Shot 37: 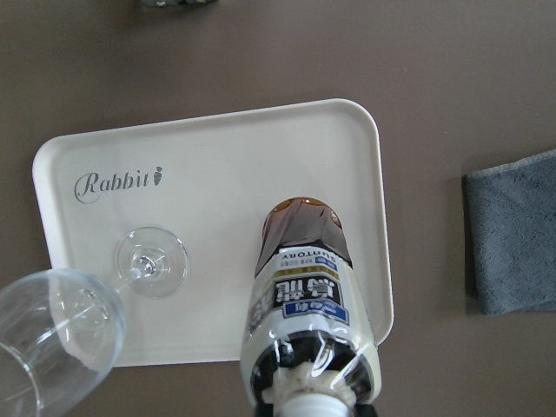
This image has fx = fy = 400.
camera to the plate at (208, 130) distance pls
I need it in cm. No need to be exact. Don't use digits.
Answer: thirty-five centimetres
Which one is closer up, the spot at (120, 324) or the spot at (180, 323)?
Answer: the spot at (120, 324)
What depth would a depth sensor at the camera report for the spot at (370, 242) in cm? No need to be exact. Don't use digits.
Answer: thirty-five centimetres
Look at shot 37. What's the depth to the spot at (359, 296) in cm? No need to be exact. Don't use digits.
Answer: nineteen centimetres
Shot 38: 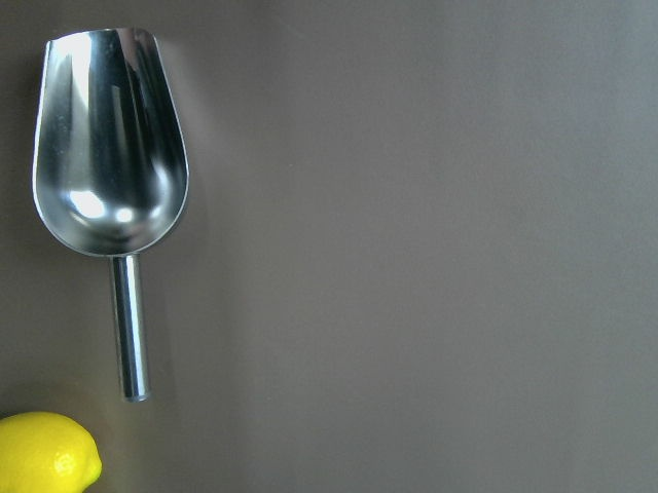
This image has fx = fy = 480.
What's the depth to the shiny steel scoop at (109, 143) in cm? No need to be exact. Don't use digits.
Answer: thirty-one centimetres
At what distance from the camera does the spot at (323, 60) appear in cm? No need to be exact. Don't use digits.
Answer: thirty-two centimetres
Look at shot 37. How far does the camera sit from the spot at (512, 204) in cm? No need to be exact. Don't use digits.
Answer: thirty-three centimetres
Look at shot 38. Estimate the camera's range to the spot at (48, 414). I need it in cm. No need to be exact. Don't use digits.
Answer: thirty-six centimetres
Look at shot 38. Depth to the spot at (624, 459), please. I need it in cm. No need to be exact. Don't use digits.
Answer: thirty-eight centimetres
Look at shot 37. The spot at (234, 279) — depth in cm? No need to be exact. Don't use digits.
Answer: thirty-seven centimetres
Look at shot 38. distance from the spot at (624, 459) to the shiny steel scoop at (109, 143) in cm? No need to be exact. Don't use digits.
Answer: forty-six centimetres
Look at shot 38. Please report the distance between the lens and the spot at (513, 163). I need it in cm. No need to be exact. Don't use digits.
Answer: thirty-three centimetres
